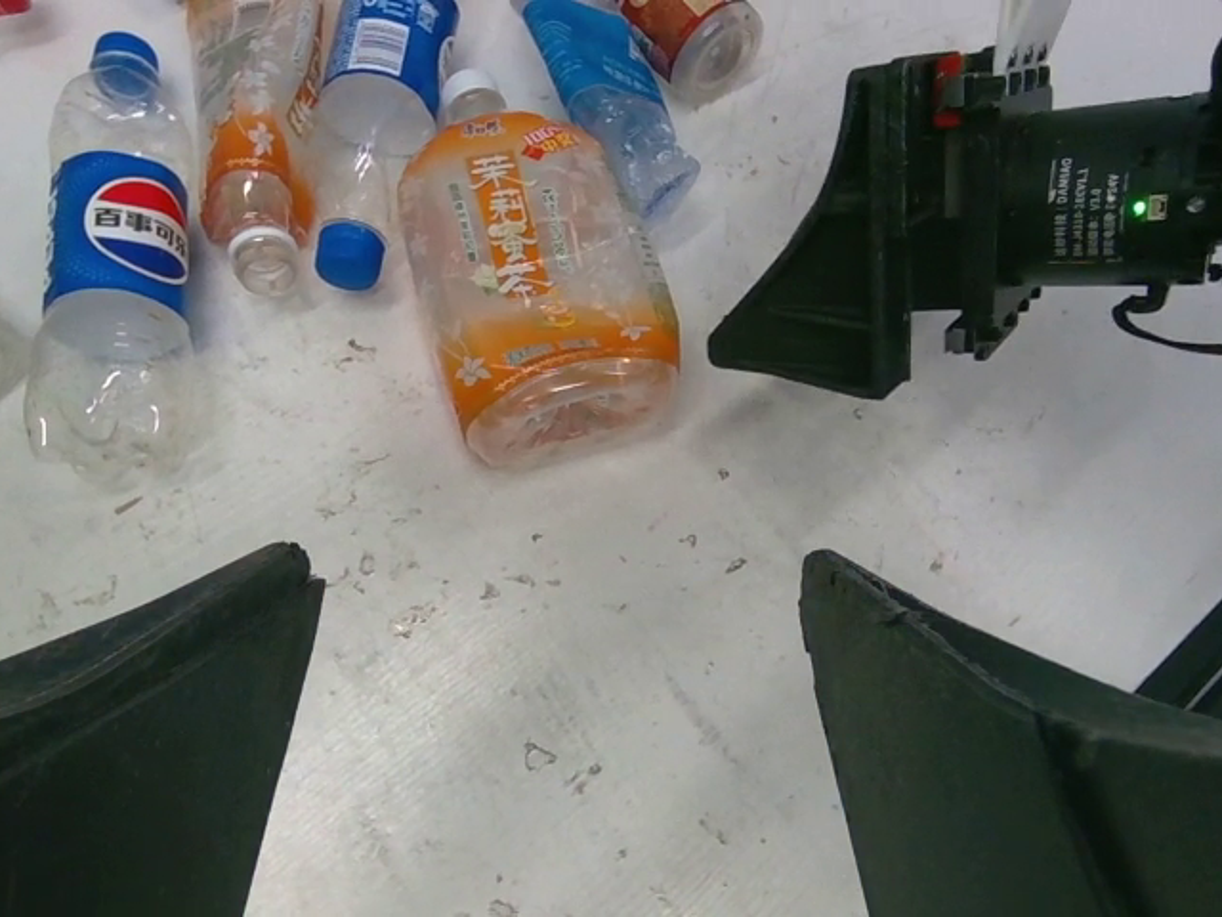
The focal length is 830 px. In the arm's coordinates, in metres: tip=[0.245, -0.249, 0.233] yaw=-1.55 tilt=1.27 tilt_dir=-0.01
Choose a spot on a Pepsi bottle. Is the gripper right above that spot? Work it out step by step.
Pepsi bottle: pixel (117, 232)
Going straight down, the gripper lands at: (527, 698)
Offset right in the image ≈ -0.185 m
Offset up in the image ≈ 0.185 m
Image right, in the arm's axes = (cos(yaw), sin(yaw)) = (cos(-1.55), sin(-1.55)) = (0.021, -1.000)
Image up, in the arm's axes = (-sin(yaw), cos(yaw)) = (1.000, 0.021)
Move = offset right × image right + offset up × image up = -0.185 × (0.021, -1.000) + 0.185 × (1.000, 0.021) = (0.181, 0.189) m
New position = tip + move = (0.245, -0.249) + (0.181, 0.189) = (0.426, -0.060) m
Distance to move = √(0.181² + 0.189²) = 0.262 m
Lined up (within 0.02 m)? 0.262 ≥ 0.02, so no
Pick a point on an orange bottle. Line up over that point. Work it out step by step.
Orange bottle: pixel (541, 277)
Going straight down, the gripper lands at: (527, 698)
Offset right in the image ≈ -0.002 m
Offset up in the image ≈ 0.163 m
Image right, in the arm's axes = (cos(yaw), sin(yaw)) = (cos(-1.55), sin(-1.55)) = (0.021, -1.000)
Image up, in the arm's axes = (-sin(yaw), cos(yaw)) = (1.000, 0.021)
Move = offset right × image right + offset up × image up = -0.002 × (0.021, -1.000) + 0.163 × (1.000, 0.021) = (0.163, 0.005) m
New position = tip + move = (0.245, -0.249) + (0.163, 0.005) = (0.408, -0.244) m
Distance to move = √(0.163² + 0.005²) = 0.163 m
Lined up to begin with (within 0.02 m)? 0.163 ≥ 0.02, so no
